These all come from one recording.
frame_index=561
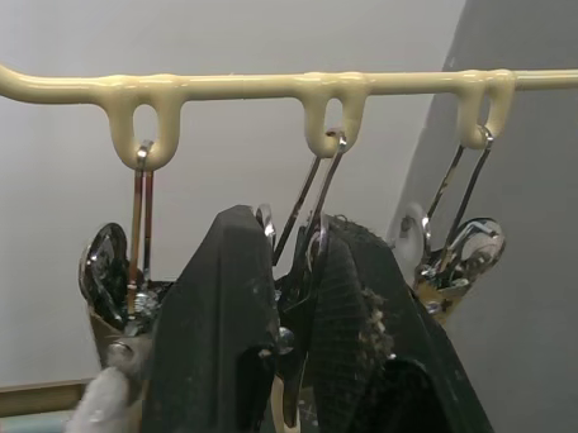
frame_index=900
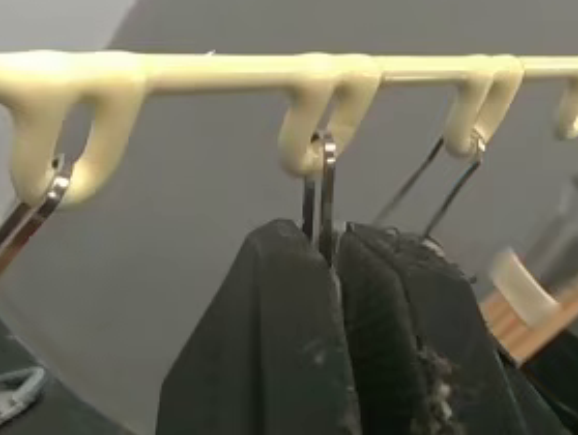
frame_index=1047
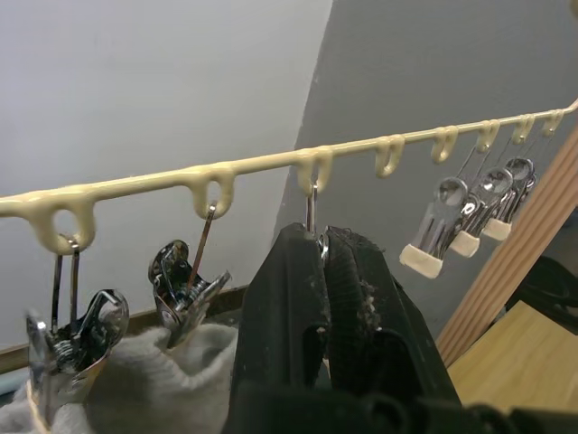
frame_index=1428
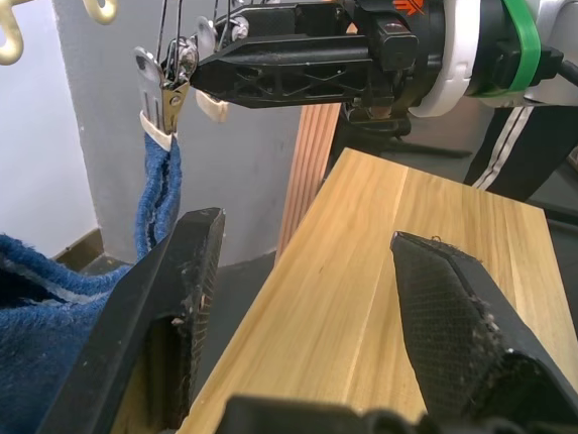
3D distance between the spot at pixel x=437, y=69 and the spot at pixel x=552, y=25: 5.2 centimeters
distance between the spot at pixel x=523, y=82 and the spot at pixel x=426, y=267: 11.9 centimeters
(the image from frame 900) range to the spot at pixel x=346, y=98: 11.9 centimeters
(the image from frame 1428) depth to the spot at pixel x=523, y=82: 16.0 centimeters
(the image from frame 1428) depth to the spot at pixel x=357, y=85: 15.4 centimeters
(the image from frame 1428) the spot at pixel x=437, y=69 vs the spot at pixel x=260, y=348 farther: the spot at pixel x=260, y=348
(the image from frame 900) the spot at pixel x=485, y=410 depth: 6.8 centimeters
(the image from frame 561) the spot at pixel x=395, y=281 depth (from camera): 7.6 centimeters
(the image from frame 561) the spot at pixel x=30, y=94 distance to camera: 8.5 centimeters
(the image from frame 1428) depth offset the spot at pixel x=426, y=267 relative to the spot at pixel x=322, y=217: -41.3 centimeters
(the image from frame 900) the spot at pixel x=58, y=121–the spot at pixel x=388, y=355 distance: 5.1 centimeters
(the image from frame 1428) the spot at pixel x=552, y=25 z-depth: 16.2 centimeters
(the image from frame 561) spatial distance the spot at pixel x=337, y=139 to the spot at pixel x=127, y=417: 6.2 centimeters
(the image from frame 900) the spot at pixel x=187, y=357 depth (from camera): 7.5 centimeters
